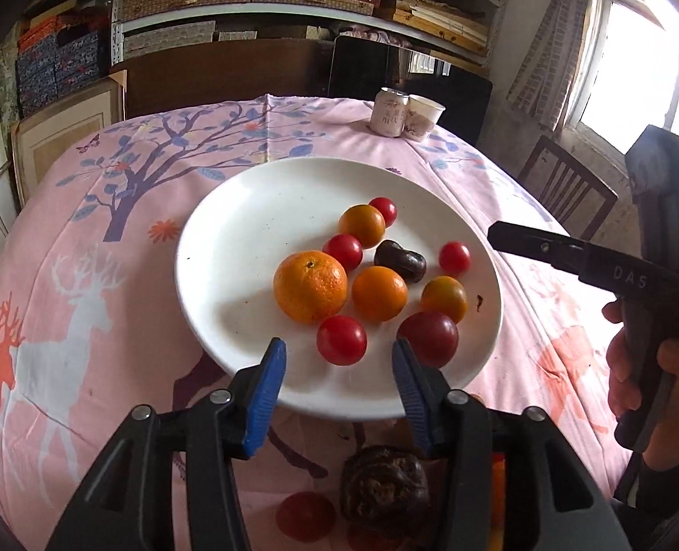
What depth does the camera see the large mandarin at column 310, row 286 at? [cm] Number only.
16
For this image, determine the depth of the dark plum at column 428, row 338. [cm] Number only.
15
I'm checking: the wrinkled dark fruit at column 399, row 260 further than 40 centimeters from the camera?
Nope
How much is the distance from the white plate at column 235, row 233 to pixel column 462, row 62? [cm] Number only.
160
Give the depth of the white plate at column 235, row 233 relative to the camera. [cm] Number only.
22
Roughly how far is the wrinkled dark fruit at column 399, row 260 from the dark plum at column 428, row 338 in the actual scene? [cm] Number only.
7
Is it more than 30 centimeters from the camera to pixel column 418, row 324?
Nope
